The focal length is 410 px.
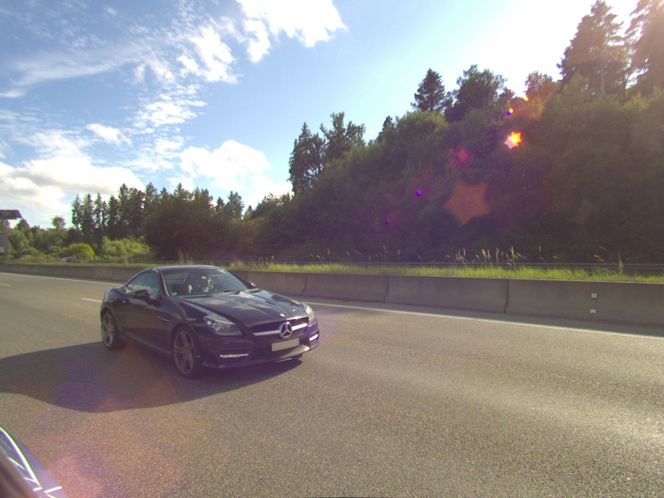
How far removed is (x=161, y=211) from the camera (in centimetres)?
7064

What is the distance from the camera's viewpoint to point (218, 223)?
64536 mm

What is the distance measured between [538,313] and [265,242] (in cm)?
4552

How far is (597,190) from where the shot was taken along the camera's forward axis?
1044 inches

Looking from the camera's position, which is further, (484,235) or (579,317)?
(484,235)

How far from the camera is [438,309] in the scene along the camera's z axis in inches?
411

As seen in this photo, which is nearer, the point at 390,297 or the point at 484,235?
the point at 390,297

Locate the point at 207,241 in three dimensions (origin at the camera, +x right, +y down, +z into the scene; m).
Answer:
(-19.12, -1.16, 64.66)

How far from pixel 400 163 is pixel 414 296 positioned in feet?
96.7

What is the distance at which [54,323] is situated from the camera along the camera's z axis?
9598mm

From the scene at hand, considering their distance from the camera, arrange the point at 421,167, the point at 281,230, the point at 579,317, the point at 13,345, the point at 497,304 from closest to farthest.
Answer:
1. the point at 13,345
2. the point at 579,317
3. the point at 497,304
4. the point at 421,167
5. the point at 281,230

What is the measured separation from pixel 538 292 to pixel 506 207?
2130 centimetres

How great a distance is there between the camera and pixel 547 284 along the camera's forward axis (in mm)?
9076

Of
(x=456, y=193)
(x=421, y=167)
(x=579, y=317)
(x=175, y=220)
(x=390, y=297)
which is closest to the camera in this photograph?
(x=579, y=317)

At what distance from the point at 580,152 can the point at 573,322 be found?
22.2 meters

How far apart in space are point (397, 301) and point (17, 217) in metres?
58.5

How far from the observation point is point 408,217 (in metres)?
37.3

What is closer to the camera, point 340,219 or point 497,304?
point 497,304

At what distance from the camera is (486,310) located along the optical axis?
9849 millimetres

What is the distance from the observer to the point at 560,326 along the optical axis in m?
7.76

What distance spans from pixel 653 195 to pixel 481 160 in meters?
11.8

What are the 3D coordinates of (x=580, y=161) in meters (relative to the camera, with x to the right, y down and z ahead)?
(16.43, -5.62, 26.75)

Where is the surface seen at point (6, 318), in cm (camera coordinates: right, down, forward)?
(-813, 169, 1070)
